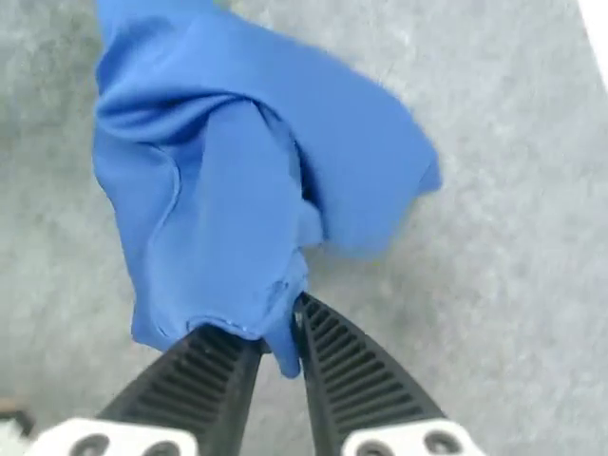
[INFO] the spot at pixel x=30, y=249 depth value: 10 inches
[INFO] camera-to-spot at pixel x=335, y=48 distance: 12 inches
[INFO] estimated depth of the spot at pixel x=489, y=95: 13 inches
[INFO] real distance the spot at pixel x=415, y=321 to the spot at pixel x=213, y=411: 11 inches
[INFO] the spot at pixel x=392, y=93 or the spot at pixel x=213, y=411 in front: The spot at pixel x=213, y=411
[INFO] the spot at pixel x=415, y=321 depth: 13 inches
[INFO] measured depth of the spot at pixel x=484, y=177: 14 inches
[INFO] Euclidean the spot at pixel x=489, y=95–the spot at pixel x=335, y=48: 5 inches
